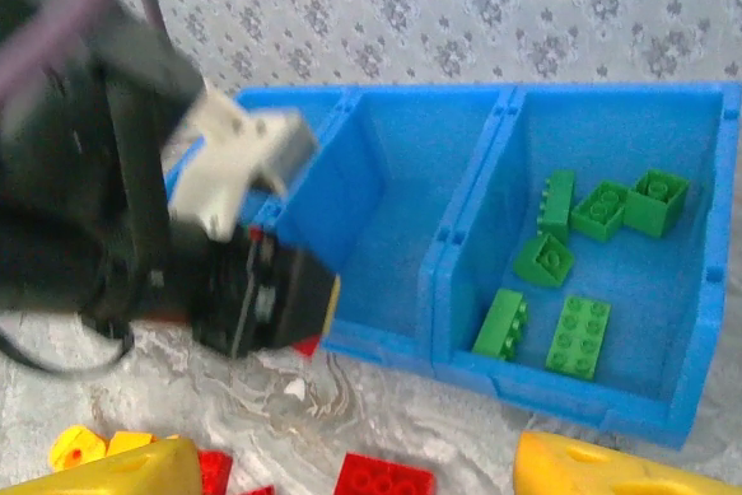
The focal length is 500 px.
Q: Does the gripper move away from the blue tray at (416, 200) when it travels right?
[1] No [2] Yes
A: [1]
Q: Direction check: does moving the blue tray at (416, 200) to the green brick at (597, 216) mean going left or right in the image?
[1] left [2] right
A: [2]
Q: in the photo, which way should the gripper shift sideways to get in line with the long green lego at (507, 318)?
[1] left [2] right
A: [2]
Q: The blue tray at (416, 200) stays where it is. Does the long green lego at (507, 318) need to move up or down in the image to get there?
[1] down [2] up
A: [2]
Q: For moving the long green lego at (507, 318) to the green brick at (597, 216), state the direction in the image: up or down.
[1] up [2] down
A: [1]
